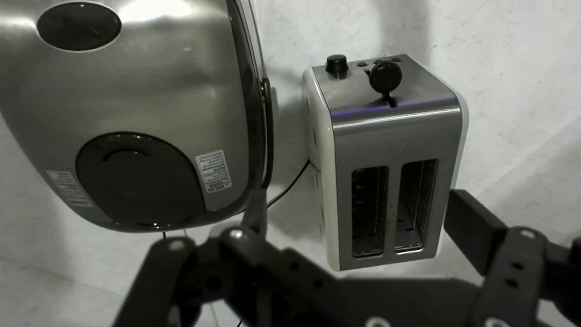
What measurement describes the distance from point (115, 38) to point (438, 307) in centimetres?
26.2

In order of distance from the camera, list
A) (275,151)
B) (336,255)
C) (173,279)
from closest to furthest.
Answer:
(173,279) → (336,255) → (275,151)

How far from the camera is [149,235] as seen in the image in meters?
0.63

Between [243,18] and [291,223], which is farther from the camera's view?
[291,223]

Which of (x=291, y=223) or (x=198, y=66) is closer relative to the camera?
(x=198, y=66)

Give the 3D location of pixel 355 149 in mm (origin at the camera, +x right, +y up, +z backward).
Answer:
(62, 15, -332)

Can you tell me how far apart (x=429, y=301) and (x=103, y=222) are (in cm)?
34.8

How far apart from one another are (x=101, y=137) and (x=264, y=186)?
193 millimetres

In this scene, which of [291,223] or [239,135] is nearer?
[239,135]

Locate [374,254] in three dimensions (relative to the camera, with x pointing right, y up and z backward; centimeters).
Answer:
(10.8, -11.9, -44.0)

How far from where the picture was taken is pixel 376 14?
441 mm

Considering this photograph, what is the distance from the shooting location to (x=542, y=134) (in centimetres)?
57.9

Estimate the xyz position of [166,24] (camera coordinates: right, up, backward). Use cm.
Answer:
(-9.4, 10.3, -24.7)

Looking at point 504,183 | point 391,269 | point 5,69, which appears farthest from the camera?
point 391,269

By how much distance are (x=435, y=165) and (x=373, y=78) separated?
0.384ft

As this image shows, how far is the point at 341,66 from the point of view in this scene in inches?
16.39

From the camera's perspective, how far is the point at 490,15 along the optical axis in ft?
1.49

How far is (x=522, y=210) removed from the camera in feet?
1.89

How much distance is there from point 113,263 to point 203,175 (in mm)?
483

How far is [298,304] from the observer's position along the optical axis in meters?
0.08

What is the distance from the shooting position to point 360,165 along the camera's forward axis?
344 mm

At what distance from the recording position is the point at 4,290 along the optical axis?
1.967 feet

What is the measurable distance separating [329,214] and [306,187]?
7.95 inches
